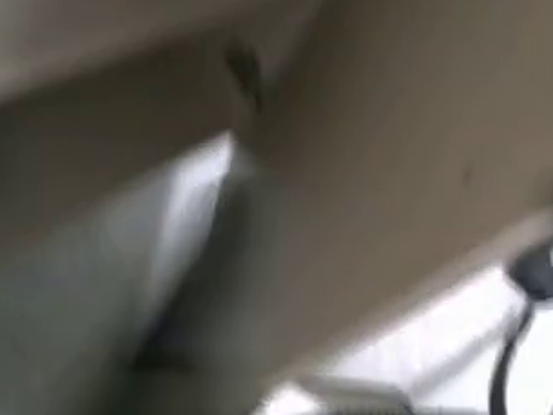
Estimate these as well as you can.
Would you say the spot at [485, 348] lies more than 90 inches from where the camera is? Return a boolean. False
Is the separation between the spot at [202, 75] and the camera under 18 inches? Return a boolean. False
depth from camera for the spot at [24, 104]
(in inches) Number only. 26.3
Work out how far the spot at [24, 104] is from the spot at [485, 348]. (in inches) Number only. 30.6
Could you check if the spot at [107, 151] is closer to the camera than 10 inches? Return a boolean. False
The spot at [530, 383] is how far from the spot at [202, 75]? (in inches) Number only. 30.2
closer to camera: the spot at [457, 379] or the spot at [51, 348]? spot at [51, 348]
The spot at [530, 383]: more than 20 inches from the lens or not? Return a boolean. True
